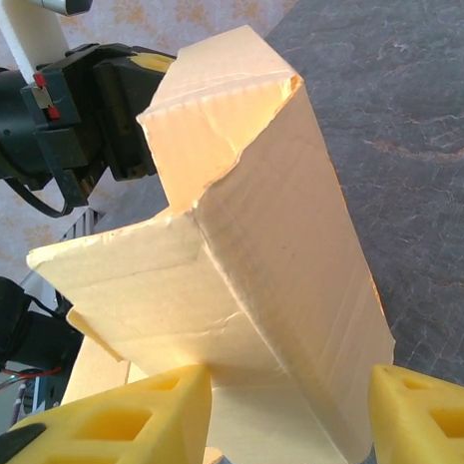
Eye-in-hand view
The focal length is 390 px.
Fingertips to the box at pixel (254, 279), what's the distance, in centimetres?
The distance from the fingertips to the box at pixel (254, 279) is 3.4 centimetres.
